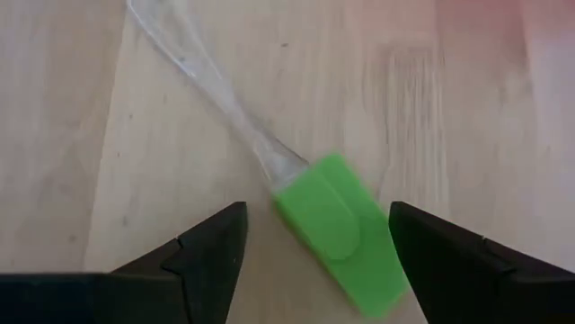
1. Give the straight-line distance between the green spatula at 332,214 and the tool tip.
1.6 centimetres
